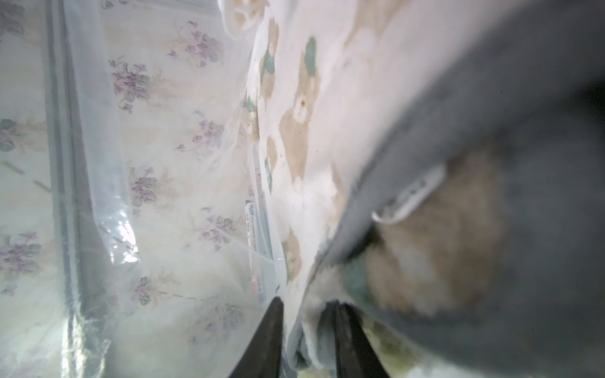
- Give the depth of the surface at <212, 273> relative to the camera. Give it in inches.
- 21.0 in
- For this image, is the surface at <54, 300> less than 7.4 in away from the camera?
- no
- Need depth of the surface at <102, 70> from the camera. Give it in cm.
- 46.9 cm
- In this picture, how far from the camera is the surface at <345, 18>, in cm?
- 7.2 cm
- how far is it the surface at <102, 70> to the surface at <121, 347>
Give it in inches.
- 22.3 in
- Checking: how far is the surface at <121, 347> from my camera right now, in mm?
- 458 mm
